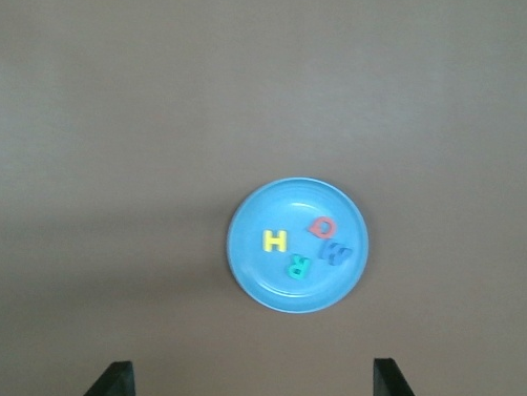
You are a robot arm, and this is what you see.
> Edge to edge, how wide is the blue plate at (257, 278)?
roughly 20.1 centimeters
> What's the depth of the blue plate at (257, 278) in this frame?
roughly 59.7 centimeters
